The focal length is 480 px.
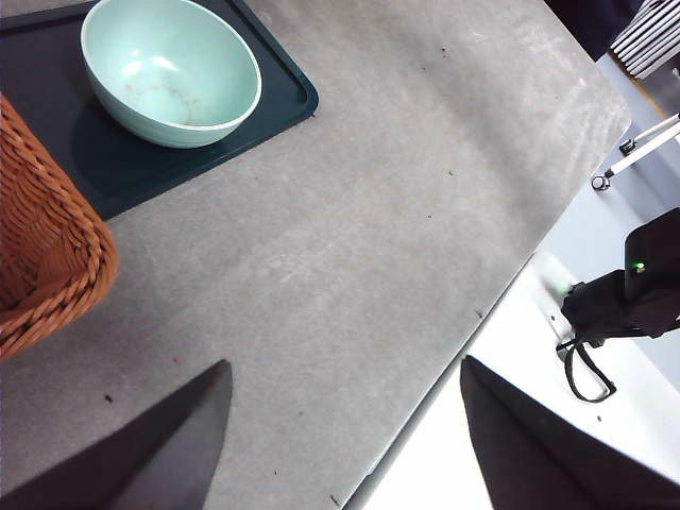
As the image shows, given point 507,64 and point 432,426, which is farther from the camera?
point 507,64

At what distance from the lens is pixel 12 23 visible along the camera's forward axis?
34.9 cm

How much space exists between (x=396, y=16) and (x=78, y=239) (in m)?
0.495

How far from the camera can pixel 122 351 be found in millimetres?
299

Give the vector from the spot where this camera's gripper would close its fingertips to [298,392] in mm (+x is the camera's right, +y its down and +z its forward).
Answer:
(-36, 67, 218)

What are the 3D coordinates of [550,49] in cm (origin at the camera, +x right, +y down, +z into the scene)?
(32.3, -33.0, 77.4)

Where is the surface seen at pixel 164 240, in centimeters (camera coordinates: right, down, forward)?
(-13.0, -1.1, 34.1)

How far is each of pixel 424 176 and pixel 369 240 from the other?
11.6 centimetres

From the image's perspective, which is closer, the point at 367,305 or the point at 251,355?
the point at 251,355

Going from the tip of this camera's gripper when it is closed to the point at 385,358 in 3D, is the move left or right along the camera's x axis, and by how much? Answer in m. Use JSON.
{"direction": "right", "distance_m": 0.029}

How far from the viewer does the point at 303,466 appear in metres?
0.322

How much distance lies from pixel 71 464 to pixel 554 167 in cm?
65.4

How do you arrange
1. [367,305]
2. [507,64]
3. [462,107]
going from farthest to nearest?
1. [507,64]
2. [462,107]
3. [367,305]

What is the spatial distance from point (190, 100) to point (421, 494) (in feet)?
1.167

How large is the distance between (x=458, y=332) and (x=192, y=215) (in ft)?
0.818

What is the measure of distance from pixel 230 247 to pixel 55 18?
0.225 meters

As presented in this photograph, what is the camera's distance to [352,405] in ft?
1.170

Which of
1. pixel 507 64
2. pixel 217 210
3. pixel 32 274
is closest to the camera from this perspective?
pixel 32 274

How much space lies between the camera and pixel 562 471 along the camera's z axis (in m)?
0.074

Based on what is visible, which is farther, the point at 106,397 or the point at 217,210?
the point at 217,210

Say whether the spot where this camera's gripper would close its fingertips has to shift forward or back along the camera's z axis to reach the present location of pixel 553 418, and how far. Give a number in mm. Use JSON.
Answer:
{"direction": "back", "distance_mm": 33}

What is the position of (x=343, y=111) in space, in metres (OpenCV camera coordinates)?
(-0.004, -0.146, 0.487)

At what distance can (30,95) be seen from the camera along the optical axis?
336mm

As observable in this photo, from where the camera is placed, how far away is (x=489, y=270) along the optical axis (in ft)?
1.612

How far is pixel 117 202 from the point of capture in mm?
331

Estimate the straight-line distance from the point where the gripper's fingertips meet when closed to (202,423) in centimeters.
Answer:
3.9

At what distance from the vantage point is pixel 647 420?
51.2 cm
